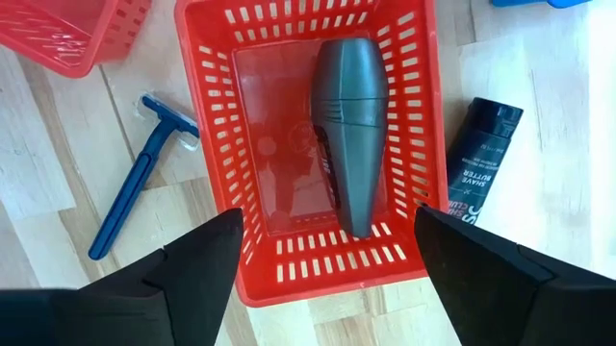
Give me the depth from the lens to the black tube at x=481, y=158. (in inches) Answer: 7.5
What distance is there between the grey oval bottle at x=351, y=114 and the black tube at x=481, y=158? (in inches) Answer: 3.7
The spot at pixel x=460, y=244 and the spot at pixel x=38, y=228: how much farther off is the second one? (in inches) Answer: 4.8
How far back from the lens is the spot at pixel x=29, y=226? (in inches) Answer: 8.0
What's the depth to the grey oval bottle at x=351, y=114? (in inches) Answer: 6.1
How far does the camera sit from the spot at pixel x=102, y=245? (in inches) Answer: 7.9
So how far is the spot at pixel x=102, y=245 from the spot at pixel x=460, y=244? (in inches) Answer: 8.3
